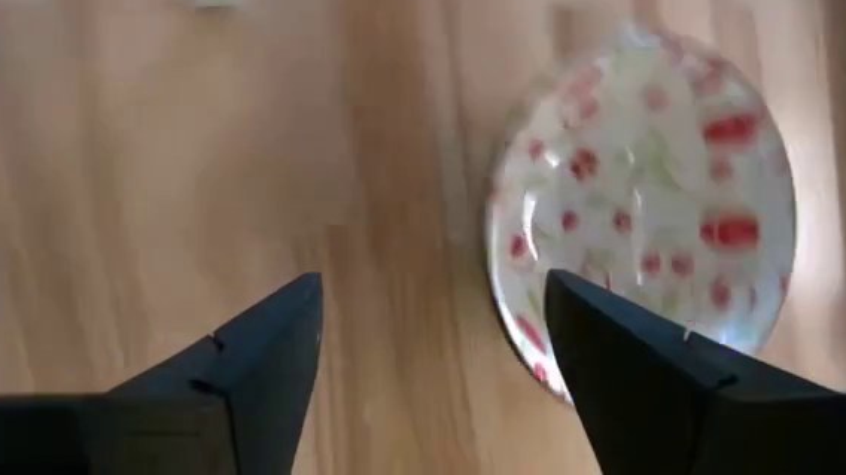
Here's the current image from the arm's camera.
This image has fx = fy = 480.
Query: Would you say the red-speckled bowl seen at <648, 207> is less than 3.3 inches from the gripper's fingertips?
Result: no
